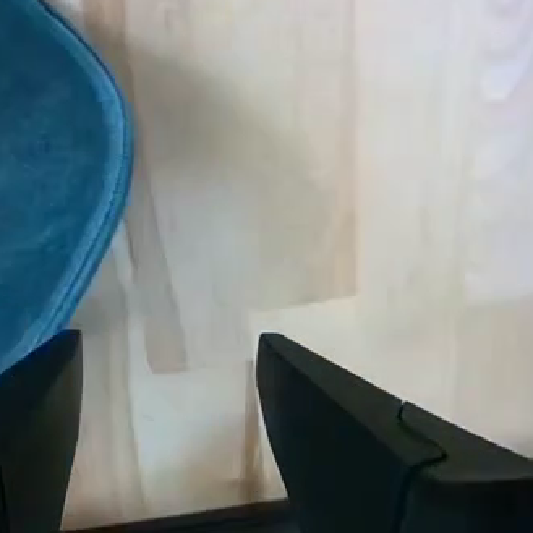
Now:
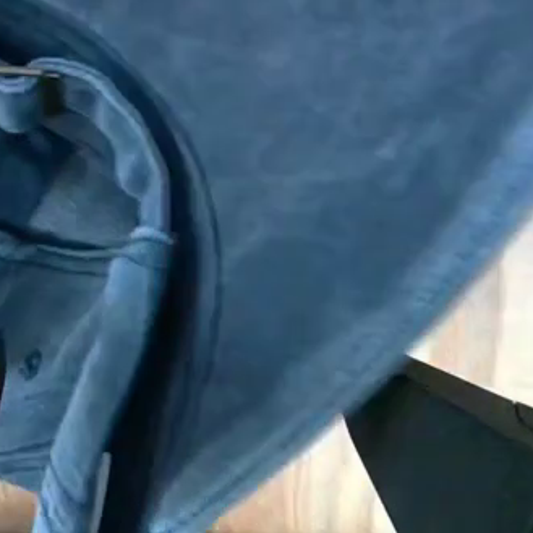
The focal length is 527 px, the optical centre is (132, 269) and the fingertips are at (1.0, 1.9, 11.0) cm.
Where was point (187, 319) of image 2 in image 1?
out of view
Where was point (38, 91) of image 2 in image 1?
out of view
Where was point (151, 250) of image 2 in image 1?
out of view
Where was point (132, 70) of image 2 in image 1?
out of view
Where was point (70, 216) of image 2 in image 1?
out of view
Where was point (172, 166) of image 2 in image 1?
out of view
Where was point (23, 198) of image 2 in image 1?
out of view
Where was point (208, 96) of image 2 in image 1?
out of view
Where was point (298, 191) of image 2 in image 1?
[11, 256]
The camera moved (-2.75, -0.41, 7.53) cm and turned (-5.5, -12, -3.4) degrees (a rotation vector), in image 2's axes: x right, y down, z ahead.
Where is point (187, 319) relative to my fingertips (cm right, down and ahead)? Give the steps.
Same point in image 1: out of view, so can't triangulate
Depth ≈ 10.4 cm
Right of the camera = (x - centre x) * depth / focal length = (187 - 132) * 10.4 / 527 = 1.1 cm
Down from the camera = (y - centre y) * depth / focal length = (319 - 269) * 10.4 / 527 = 1.0 cm
From the fingertips = (right, down, depth) - fingertips = (1.1, 1.0, 10.4) - (1.0, 1.9, 11.0) = (0.1, -0.9, -0.6) cm
Between the fingers? maybe
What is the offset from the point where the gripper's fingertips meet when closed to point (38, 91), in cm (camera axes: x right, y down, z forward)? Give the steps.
Same point in image 1: out of view, so can't triangulate
Depth ≈ 11.1 cm
Right of the camera = (x - centre x) * depth / focal length = (38 - 132) * 11.1 / 527 = -2.0 cm
Down from the camera = (y - centre y) * depth / focal length = (91 - 269) * 11.1 / 527 = -3.7 cm
From the fingertips = (right, down, depth) - fingertips = (-2.0, -3.7, 11.1) - (1.0, 1.9, 11.0) = (-3.0, -5.6, 0.1) cm
Between the fingers? no
